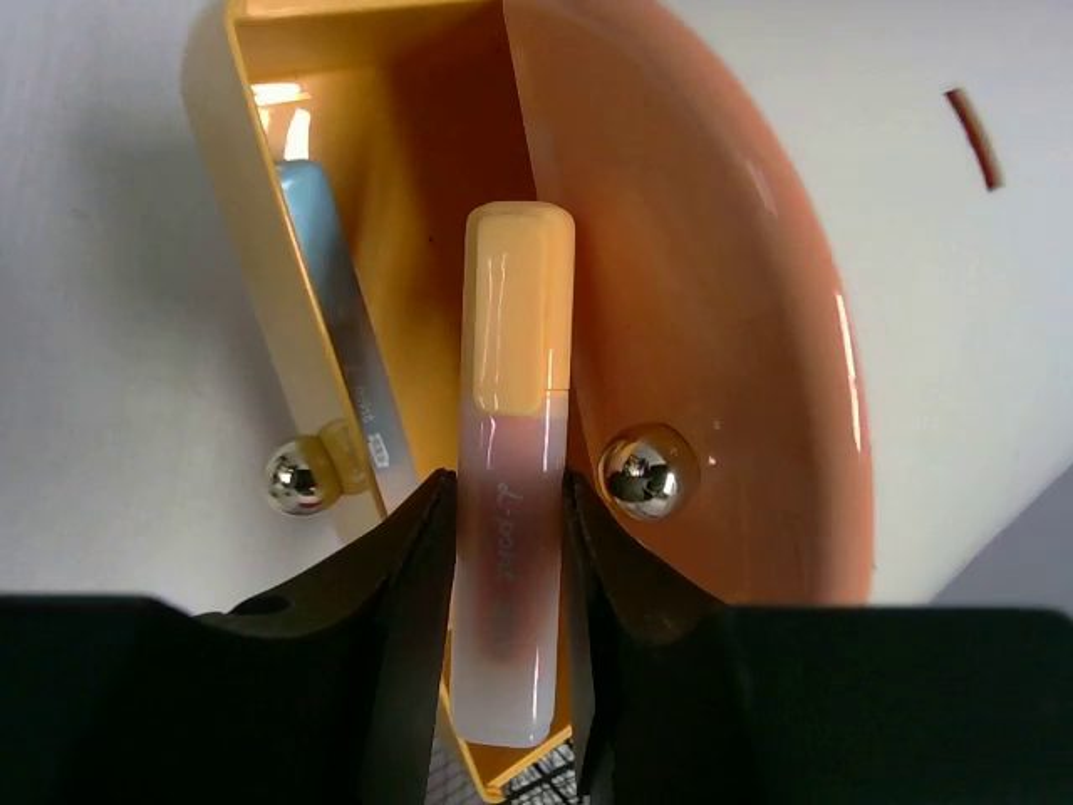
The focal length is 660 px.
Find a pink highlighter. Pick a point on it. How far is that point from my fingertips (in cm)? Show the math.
Where the fingertips would meet: pixel (509, 485), depth ≈ 14.9 cm
Pink highlighter: pixel (520, 242), depth ≈ 13.4 cm
Ahead = object depth - fingertip depth = 13.4 - 14.9 = -1.5 cm
Right of the fingertips ≈ 0.3 cm
Down from the fingertips ≈ -5.1 cm
Straight-line distance = sqrt(ahead^2 + right^2 + down^2) = sqrt((-1.5)^2 + 0.3^2 + (-5.1)^2) = 5.3 cm
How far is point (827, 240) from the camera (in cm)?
10.9
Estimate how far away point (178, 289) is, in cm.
27.6
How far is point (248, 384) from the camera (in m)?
0.300
